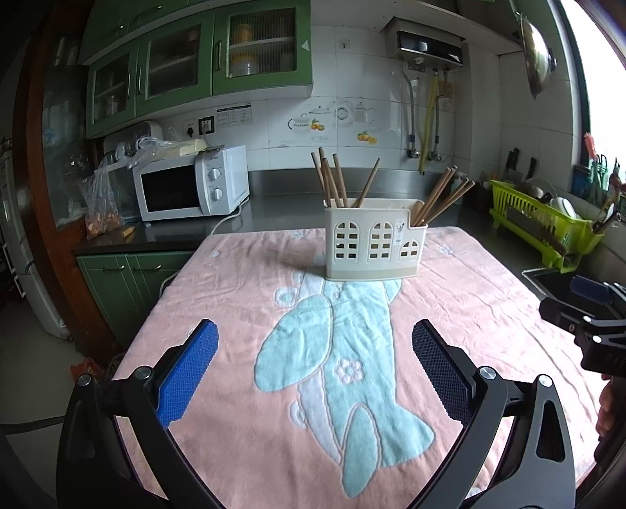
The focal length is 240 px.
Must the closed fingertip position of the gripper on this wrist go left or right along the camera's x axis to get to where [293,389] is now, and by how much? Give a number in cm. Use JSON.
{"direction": "left", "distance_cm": 2.6}

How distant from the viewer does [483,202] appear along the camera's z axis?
931mm

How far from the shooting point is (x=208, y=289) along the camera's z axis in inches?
17.16

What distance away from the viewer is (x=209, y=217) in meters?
0.875

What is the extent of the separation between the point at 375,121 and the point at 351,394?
117.2cm

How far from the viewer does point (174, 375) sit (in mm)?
66

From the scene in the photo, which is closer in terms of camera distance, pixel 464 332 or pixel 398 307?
pixel 464 332

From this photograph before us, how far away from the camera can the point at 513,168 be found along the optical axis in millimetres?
871

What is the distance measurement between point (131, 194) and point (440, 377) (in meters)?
1.274

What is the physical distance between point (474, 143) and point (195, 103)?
1.309 meters

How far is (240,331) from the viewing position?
1.126 ft

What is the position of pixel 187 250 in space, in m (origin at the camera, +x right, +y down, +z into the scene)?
(-0.422, -0.008, 0.722)

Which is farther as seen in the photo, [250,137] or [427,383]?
[250,137]

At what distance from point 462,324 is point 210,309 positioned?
42.8 cm

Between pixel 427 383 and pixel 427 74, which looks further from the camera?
pixel 427 74

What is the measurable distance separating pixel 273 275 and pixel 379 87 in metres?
1.063

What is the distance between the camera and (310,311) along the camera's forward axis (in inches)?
15.16

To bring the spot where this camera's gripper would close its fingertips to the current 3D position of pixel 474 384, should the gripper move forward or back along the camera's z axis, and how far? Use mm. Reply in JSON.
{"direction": "back", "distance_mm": 72}

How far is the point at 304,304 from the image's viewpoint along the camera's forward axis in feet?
1.324

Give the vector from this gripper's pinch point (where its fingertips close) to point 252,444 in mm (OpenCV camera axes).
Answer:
(-66, 166, 58)

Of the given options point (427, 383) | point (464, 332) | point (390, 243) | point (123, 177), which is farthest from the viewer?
point (123, 177)

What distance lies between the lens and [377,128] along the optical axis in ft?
3.488

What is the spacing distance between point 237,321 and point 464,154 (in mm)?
1277

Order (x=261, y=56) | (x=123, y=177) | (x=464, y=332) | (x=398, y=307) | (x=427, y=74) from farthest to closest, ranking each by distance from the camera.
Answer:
(x=427, y=74) > (x=123, y=177) > (x=261, y=56) > (x=398, y=307) > (x=464, y=332)

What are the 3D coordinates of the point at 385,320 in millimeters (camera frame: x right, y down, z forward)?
(112, 107, 362)

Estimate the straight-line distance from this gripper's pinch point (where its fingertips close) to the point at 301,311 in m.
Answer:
0.263

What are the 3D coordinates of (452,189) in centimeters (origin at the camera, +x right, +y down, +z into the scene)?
(69.0, -32.0, 104.1)
